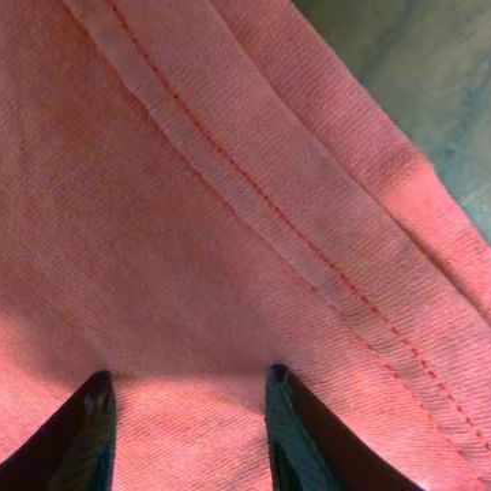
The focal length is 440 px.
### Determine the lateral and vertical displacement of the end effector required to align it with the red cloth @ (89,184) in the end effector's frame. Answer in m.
0.018 m left, 0.047 m up

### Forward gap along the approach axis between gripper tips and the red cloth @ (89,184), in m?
0.006 m

